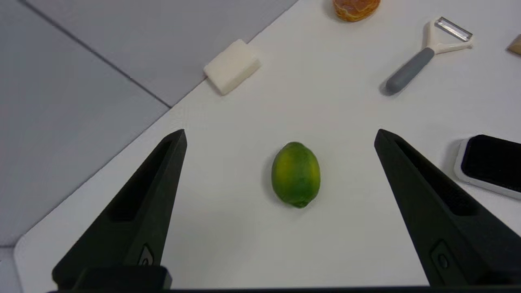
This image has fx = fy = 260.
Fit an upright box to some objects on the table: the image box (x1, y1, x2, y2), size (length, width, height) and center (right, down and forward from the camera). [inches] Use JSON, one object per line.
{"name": "grey vegetable peeler", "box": [386, 17, 473, 94], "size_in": [6.0, 2.3, 0.9], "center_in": [9.4, -5.4, 15.0]}

